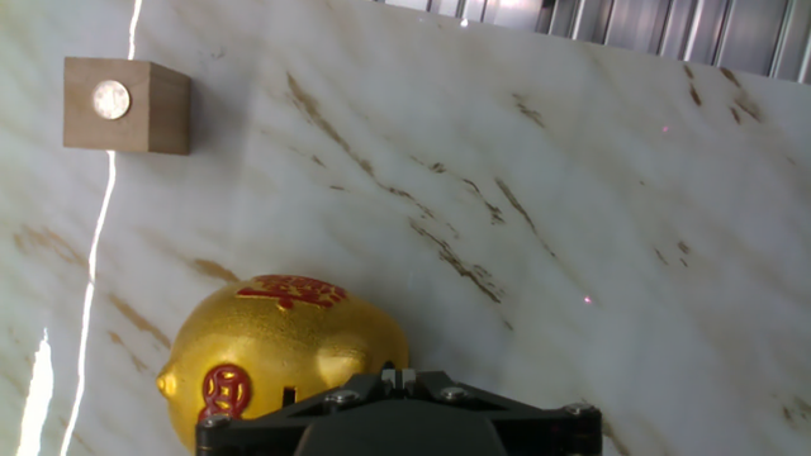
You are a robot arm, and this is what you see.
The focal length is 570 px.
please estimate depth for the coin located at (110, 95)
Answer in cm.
37.2 cm
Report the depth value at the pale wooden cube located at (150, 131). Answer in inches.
14.8 in
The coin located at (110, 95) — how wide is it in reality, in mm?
24 mm
